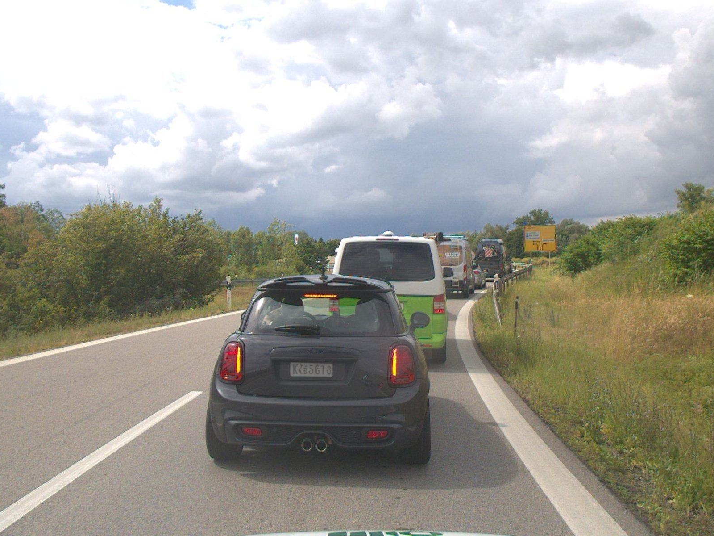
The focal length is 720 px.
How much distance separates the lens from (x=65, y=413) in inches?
291

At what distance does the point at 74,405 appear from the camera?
781cm

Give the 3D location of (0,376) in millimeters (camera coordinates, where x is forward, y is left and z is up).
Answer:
(9777, 4865, -1414)

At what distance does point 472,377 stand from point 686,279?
17153mm

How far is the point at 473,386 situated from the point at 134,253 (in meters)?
23.3

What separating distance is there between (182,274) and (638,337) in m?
21.0

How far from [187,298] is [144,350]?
18422 millimetres

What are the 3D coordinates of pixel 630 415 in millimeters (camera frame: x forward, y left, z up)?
(6570, -2476, -1274)

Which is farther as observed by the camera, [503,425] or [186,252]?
[186,252]

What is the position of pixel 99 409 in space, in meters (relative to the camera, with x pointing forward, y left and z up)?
(7.60, 2.72, -1.43)

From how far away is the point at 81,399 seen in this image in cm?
819

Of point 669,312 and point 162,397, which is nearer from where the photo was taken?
point 162,397

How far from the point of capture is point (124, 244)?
1089 inches

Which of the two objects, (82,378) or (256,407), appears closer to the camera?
(256,407)

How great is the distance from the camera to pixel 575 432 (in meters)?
6.83

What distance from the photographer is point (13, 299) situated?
23332mm

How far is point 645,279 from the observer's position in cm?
2697

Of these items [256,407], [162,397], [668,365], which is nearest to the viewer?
[256,407]

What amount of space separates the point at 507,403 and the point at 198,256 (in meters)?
24.1

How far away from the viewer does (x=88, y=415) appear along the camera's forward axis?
7.30 metres

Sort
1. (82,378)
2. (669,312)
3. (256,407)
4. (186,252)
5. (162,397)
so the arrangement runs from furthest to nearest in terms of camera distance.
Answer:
(186,252) > (669,312) > (82,378) > (162,397) > (256,407)

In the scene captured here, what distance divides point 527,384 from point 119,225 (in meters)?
21.9

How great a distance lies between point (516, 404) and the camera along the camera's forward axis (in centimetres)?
807
